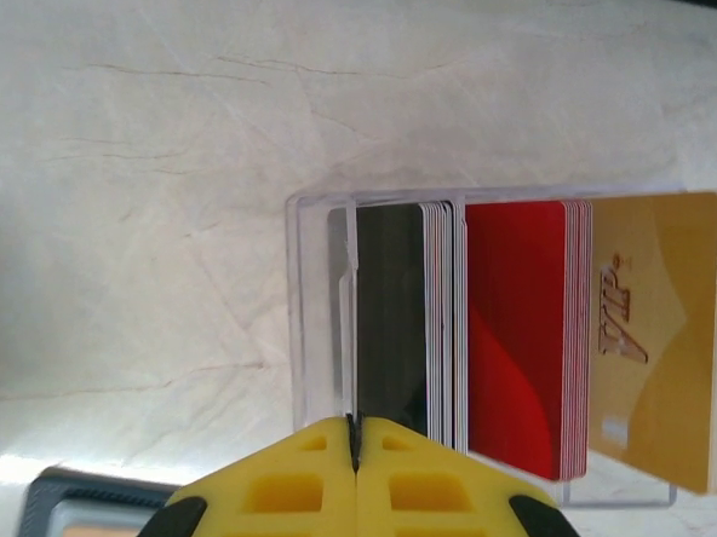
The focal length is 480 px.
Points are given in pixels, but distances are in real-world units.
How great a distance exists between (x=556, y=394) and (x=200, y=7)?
18.1 cm

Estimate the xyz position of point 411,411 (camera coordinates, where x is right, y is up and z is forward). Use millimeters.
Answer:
(16, -44, 145)

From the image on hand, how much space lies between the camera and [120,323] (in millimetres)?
178

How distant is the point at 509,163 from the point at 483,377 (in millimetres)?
93

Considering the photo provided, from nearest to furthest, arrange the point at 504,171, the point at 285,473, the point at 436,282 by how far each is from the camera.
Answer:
the point at 285,473 < the point at 436,282 < the point at 504,171

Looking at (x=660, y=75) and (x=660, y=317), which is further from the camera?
(x=660, y=75)

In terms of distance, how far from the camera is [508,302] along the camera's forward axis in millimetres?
150

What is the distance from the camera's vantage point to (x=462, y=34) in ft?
0.63

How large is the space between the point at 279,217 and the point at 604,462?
0.609 ft

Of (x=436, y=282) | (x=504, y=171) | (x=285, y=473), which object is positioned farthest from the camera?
(x=504, y=171)

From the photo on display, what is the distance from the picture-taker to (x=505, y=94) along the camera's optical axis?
198 mm

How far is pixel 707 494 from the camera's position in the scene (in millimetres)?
134

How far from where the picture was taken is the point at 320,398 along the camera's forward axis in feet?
0.64

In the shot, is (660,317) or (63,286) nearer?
(660,317)

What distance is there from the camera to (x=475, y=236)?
0.16 metres

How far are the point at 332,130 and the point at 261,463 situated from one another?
14.2 centimetres

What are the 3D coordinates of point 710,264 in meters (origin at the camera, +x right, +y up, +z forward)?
(0.094, 0.001, 0.128)

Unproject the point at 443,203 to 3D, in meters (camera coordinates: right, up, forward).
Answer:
(0.025, 0.019, 0.139)

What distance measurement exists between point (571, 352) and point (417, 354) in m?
0.04

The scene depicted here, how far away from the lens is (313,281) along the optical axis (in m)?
0.19

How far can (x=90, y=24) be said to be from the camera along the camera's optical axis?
0.17 metres

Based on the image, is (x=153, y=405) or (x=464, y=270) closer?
(x=464, y=270)

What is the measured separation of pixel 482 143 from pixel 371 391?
0.366ft
